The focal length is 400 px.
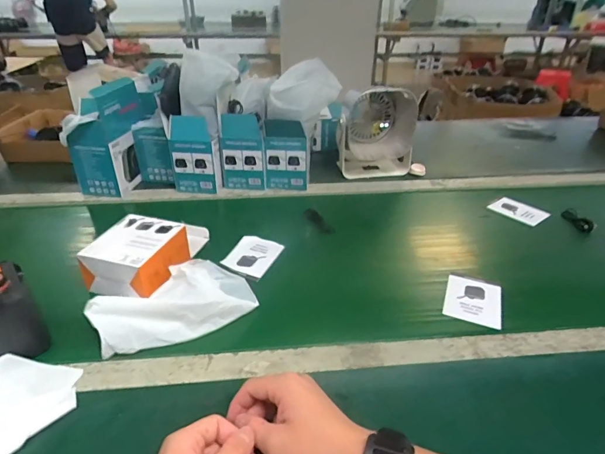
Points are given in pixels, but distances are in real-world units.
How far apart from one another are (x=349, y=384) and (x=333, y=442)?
11.4 centimetres

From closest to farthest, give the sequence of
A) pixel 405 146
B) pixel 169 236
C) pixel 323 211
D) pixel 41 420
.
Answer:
1. pixel 41 420
2. pixel 169 236
3. pixel 323 211
4. pixel 405 146

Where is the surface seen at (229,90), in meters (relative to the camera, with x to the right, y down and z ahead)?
(-0.153, -0.283, 0.834)

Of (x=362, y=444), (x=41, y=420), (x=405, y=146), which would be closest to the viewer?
(x=362, y=444)

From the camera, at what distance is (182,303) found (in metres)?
0.47

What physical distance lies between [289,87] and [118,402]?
1.845ft

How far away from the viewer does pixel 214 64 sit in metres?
0.73

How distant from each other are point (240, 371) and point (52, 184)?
0.90 meters

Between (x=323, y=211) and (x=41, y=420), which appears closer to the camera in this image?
(x=41, y=420)

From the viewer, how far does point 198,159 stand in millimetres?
790

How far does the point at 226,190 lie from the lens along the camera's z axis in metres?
0.82

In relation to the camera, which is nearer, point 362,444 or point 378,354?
point 362,444

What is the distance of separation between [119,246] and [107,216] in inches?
12.93

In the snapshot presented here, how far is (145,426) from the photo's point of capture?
1.258 ft

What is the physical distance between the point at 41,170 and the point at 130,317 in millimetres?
787

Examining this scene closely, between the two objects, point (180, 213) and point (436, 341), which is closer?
point (436, 341)

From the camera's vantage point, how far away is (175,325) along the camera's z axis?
0.47 m

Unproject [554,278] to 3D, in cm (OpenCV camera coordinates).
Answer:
(51.5, 10.4, 81.7)

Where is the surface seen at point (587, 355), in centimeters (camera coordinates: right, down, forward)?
(32.3, 14.6, 45.4)

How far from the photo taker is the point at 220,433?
0.33 meters

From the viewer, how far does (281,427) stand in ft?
1.05

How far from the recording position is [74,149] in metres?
0.77

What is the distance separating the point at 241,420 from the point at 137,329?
185 mm
